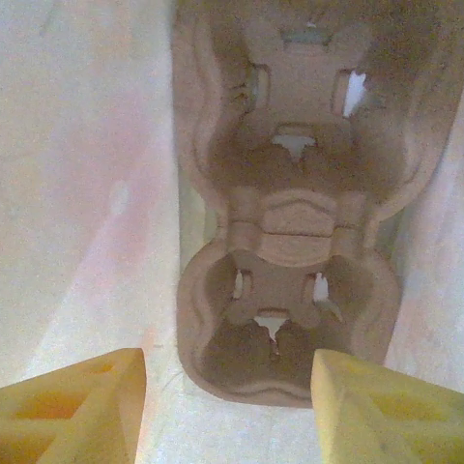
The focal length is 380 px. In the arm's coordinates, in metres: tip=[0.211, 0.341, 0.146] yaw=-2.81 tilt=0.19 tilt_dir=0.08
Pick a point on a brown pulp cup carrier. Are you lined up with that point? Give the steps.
Brown pulp cup carrier: pixel (301, 174)
Spot straight below the gripper: (262, 234)
Gap right in the image ≈ 0.014 m
Gap up in the image ≈ 0.024 m
Image right, in the arm's axes = (cos(yaw), sin(yaw)) = (cos(-2.81), sin(-2.81)) = (-0.946, -0.326)
Image up, in the arm's axes = (-sin(yaw), cos(yaw)) = (0.326, -0.946)
Move = gap right * image right + gap up * image up = 0.014 * (-0.946, -0.326) + 0.024 * (0.326, -0.946) = (-0.005, -0.027) m
Target = tip + move = (0.211, 0.341) + (-0.005, -0.027) = (0.206, 0.314) m
Length of the move = sqrt((-0.005)^2 + (-0.027)^2) = 0.027 m
Lined up (within 0.02 m)? 0.027 >= 0.02, so no
